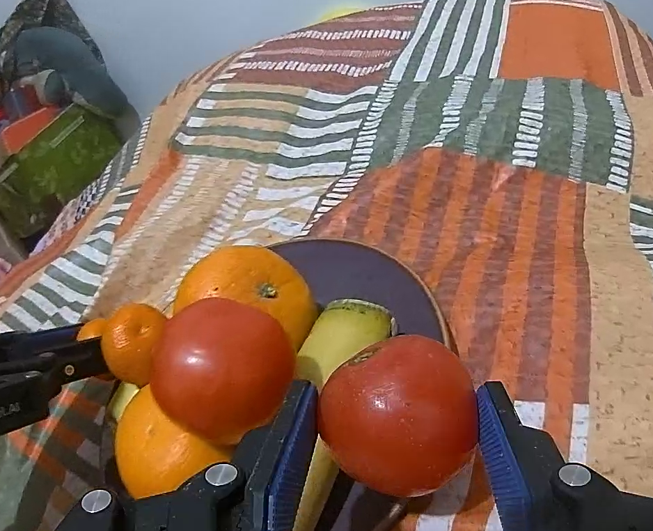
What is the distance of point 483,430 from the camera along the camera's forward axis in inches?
3.85

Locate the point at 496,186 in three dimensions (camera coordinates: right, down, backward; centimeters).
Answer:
(11.0, -5.4, -26.6)

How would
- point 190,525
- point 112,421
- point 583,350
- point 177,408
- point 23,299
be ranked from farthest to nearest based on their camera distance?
point 23,299
point 112,421
point 583,350
point 177,408
point 190,525

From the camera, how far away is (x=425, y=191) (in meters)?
0.27

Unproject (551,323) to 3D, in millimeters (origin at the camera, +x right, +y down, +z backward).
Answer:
(97, 25, -169)

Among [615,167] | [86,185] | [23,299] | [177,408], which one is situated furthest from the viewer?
[86,185]

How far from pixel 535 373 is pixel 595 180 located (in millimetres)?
168

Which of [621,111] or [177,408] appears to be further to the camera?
[621,111]

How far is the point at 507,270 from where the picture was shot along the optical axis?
0.671 feet

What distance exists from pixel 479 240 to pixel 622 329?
10.6 centimetres

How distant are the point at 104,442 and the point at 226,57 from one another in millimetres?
462

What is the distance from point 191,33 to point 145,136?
0.93m

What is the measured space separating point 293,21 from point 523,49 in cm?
95.7

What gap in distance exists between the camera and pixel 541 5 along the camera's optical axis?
0.39 meters

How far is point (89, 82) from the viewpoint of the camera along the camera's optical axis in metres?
1.26

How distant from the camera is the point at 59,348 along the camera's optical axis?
0.571ft

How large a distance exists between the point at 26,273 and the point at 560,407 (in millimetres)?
513

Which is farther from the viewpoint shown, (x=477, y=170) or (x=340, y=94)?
(x=340, y=94)

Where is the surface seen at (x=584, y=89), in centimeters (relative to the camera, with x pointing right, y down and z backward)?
(20.3, -14.8, -28.4)

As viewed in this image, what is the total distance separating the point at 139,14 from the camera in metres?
1.17

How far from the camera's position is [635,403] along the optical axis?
0.420ft

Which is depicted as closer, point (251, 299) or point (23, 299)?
point (251, 299)

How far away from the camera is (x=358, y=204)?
0.903 ft
